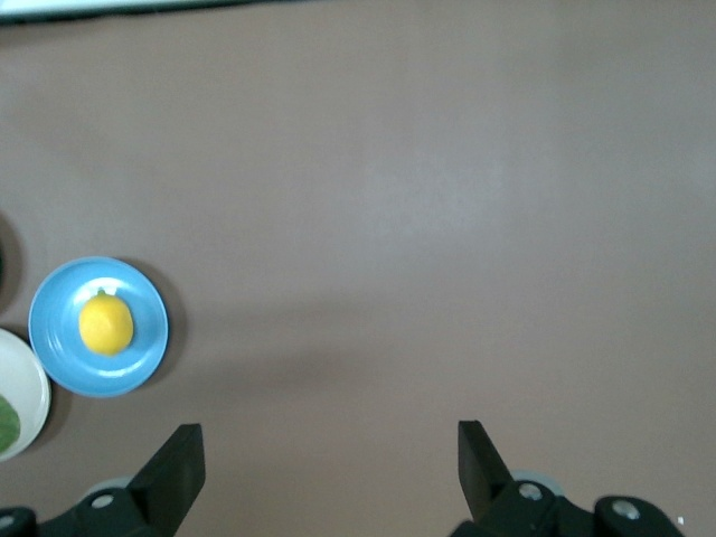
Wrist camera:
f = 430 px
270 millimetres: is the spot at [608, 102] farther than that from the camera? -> yes
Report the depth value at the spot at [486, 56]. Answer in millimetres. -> 604 millimetres
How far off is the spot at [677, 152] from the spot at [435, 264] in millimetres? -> 376 millimetres
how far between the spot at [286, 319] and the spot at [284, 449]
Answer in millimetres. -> 194 millimetres
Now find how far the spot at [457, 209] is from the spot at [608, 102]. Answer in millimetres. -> 260 millimetres
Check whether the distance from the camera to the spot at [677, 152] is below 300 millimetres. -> no
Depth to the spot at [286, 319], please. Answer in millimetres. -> 627 millimetres
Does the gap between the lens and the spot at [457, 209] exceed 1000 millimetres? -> no
